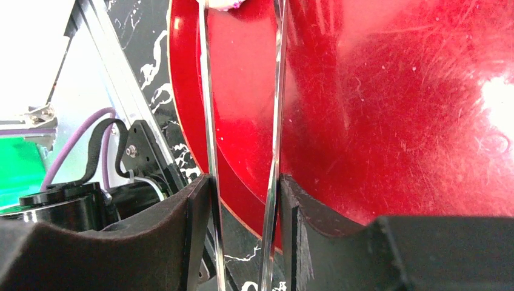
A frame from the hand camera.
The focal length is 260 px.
Input: The red tray at (399, 108) closer than 16 cm to the fingertips? Reply YES or NO.
Output: YES.
